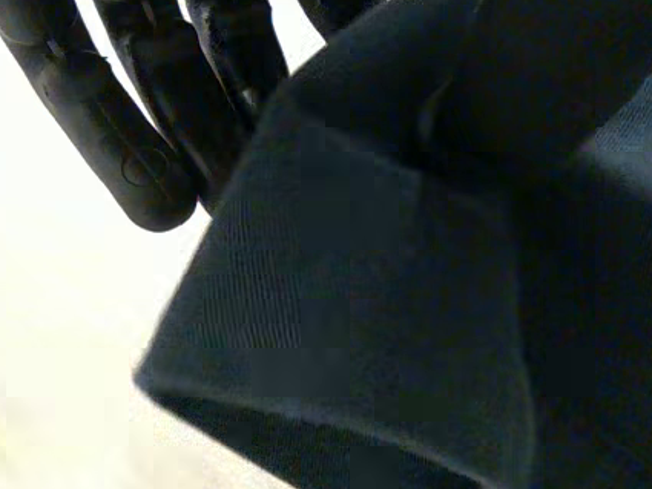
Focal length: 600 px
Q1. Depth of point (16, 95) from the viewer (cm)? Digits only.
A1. 55.6

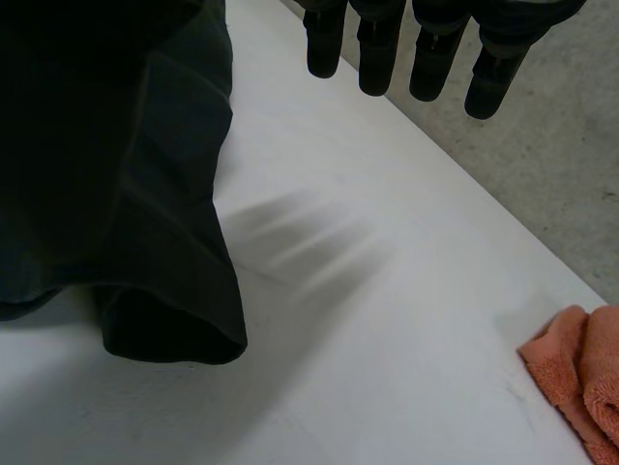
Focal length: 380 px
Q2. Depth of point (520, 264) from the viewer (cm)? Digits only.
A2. 45.3

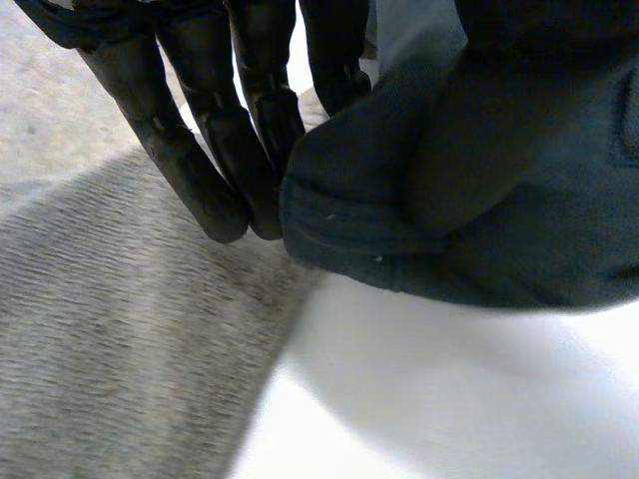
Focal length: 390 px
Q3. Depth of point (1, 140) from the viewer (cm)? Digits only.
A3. 41.9

